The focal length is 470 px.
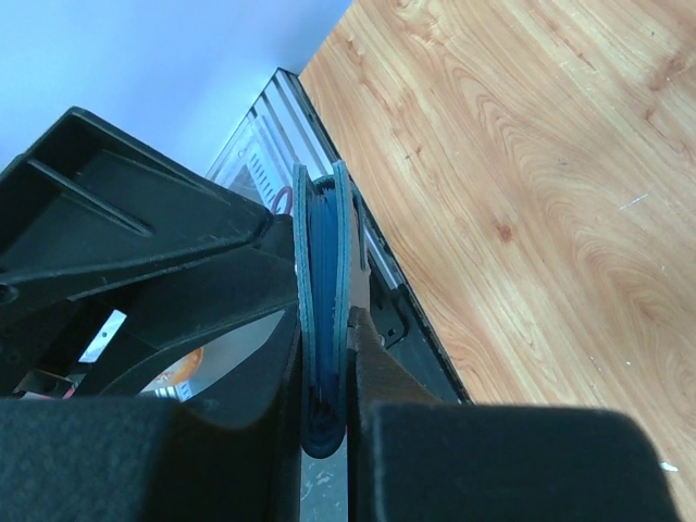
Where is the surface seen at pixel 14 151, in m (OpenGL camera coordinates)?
(-0.417, 0.137, -0.581)

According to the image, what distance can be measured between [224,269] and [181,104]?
517 mm

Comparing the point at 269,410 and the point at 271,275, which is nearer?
the point at 269,410

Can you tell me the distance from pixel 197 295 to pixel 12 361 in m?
0.070

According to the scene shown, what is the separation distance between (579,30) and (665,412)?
0.306 meters

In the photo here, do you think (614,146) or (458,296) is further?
(458,296)

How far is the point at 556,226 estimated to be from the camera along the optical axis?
0.391 metres

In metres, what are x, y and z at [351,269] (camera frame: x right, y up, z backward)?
(0.001, -0.002, -0.128)

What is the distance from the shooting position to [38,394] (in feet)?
0.635

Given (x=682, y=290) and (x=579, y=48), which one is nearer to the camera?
(x=682, y=290)

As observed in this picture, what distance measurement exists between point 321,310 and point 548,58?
0.378 meters

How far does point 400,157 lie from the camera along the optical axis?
0.503 meters

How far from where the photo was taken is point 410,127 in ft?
1.628

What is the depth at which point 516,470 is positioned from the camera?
3.1cm

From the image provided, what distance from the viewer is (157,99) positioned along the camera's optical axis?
2.000 feet

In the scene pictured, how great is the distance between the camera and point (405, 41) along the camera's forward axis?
0.503 meters

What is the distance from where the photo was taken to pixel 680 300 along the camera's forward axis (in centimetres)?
33.2

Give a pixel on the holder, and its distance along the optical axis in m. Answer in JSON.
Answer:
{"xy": [325, 262], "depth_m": 0.127}
